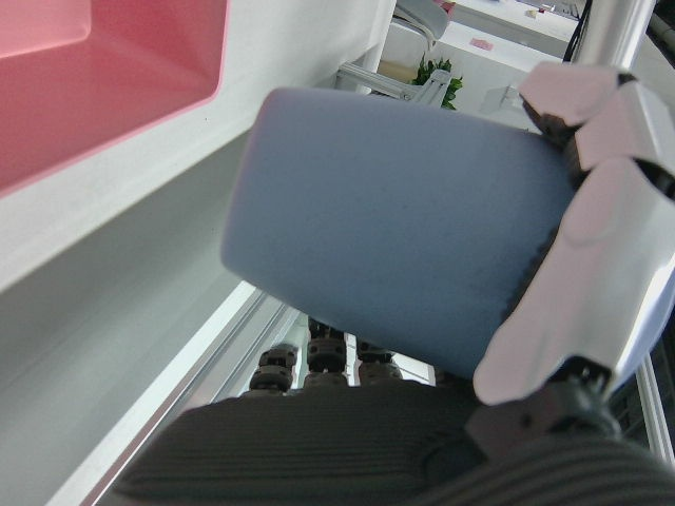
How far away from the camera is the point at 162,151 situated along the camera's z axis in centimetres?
57.5

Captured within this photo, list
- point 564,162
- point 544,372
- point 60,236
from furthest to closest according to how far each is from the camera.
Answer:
point 60,236, point 564,162, point 544,372

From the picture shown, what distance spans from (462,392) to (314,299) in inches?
1.66

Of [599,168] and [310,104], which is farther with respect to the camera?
[310,104]

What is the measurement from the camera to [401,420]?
0.099 meters

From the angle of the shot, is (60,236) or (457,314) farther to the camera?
(60,236)

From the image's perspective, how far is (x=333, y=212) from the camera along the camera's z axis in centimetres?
11.6

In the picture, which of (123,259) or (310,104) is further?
(123,259)

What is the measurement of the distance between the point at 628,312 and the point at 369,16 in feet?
3.968

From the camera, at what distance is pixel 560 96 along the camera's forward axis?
106 millimetres

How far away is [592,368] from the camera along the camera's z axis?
7.6 cm

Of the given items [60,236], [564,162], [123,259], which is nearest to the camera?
[564,162]

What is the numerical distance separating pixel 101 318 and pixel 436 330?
586 mm

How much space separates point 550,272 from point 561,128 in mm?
38

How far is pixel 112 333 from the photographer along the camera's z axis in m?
0.636

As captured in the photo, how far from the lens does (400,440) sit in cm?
9.3

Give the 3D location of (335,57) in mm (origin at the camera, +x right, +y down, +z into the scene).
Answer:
(-6, -421, 1033)

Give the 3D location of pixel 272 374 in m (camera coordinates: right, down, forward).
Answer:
(-0.026, 0.047, 0.196)

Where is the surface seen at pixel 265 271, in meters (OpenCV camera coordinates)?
(-0.019, 0.004, 0.127)

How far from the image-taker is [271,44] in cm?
72.0

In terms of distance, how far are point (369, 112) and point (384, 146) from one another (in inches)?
0.42

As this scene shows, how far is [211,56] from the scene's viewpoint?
16.65 inches
